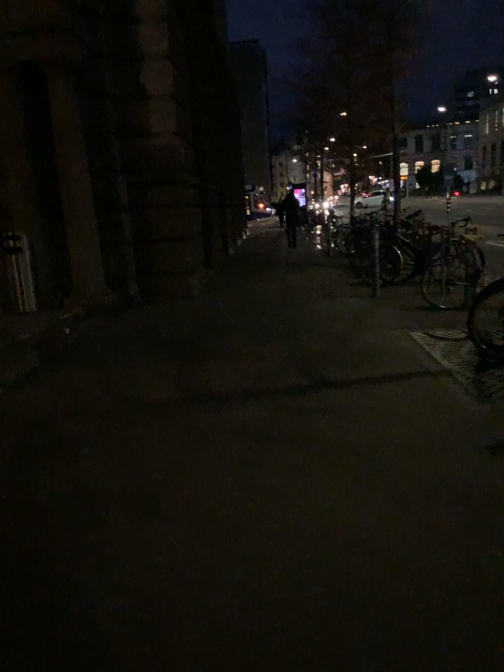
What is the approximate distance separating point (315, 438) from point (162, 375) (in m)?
1.80

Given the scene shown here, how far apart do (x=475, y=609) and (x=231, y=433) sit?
6.15 feet

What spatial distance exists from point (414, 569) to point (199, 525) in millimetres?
947

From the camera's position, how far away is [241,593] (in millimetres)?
2090

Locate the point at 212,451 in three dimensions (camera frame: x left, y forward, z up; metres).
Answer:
(0.23, 3.30, -0.73)

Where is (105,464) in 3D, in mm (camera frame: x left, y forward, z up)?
(836, 3189, -780)

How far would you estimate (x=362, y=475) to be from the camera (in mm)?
2936

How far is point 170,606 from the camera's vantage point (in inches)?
80.3

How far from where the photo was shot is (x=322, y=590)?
2090 mm

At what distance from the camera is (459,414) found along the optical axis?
12.1 ft

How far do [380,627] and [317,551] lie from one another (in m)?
0.46

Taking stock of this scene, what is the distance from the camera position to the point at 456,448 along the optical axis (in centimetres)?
319

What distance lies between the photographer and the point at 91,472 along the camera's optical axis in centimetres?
310

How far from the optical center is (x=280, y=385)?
440 cm

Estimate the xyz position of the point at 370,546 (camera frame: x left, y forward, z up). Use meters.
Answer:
(-0.50, 2.34, -0.92)

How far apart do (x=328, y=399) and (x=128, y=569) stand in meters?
2.16

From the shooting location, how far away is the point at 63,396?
4.41 m
